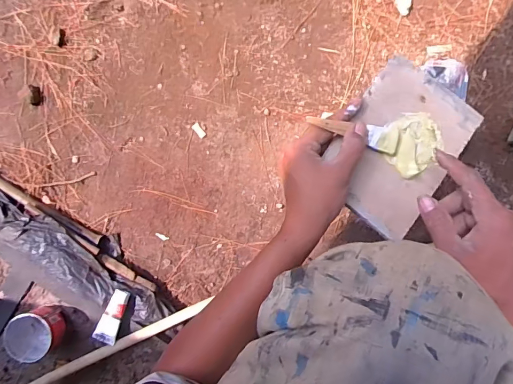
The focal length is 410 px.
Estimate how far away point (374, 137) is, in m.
0.44
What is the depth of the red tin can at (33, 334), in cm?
65.5
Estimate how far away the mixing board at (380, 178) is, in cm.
46.6
